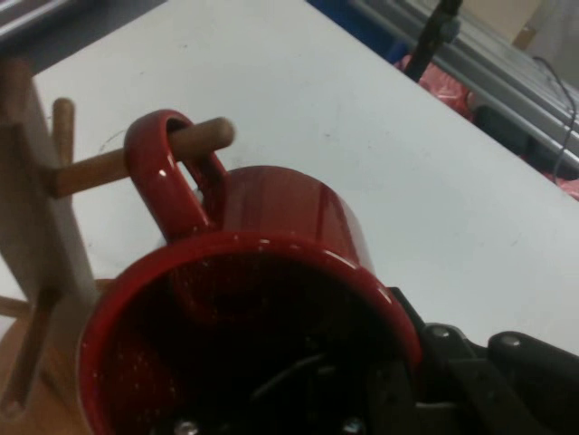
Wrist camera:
The spot at pixel 29,89 is how far from the camera, in inches? Tell me briefly. The spot at pixel 29,89 sits about 5.6 inches away.
Give the range difference of the spot at pixel 320,135 relative to the spot at pixel 30,281. (Unit: inches) Tell me briefly. Looks like 14.2 inches.
please estimate depth for the spot at pixel 460,275
(Unit: inches) Tell me briefly. It's 20.5 inches away.
Tell me if the spot at pixel 97,230 is beyond 25 inches from the camera. Yes or no? no
What's the distance to the spot at pixel 337,107 from the camera position, in inches? Tell me briefly. It's roughly 23.5 inches from the lens.
distance from the spot at pixel 320,135 to the spot at pixel 29,89, in inches? Tell me briefly. Approximately 17.5 inches.
How far is the spot at pixel 352,184 from the spot at pixel 30,281, in inches? Tell me briefly. approx 14.9 inches
Depth estimate for the spot at pixel 352,184, please. (Unit: inches) Tell me briefly. Depth: 21.6 inches.
